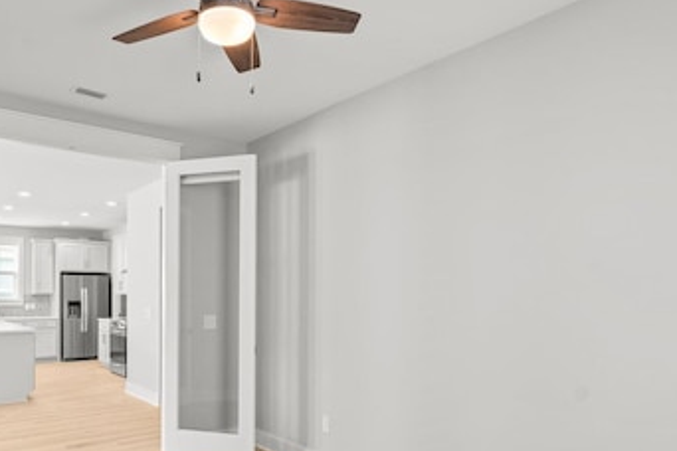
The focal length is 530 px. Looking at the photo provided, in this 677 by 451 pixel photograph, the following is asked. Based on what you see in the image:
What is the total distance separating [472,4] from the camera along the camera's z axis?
2.82 meters

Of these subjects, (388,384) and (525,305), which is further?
(388,384)

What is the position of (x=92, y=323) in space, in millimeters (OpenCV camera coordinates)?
(-5061, 2010, 10151)

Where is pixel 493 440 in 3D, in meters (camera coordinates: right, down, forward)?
(0.83, 1.18, 2.88)

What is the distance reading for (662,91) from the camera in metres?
2.54

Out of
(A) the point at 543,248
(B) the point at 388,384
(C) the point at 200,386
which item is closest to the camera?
(A) the point at 543,248

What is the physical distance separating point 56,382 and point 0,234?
417 centimetres

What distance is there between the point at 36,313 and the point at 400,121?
9417mm

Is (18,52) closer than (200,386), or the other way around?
(18,52)

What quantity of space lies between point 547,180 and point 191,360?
2884 mm

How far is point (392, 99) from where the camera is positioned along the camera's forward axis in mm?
3673

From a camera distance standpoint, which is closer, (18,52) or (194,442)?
(18,52)

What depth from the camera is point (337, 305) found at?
3.89 metres

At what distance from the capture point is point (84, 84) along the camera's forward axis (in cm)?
351

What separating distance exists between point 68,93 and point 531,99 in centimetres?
297

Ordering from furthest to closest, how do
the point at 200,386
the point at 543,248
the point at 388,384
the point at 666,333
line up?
the point at 200,386 → the point at 388,384 → the point at 543,248 → the point at 666,333

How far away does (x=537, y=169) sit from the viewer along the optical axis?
2918 mm

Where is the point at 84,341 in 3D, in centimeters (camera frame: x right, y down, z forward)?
(-517, 235, 999)

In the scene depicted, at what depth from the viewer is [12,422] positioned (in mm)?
4877

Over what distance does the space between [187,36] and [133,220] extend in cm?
448

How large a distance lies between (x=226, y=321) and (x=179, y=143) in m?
1.59

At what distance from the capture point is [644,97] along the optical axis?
2593 millimetres

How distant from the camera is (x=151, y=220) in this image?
6497 millimetres
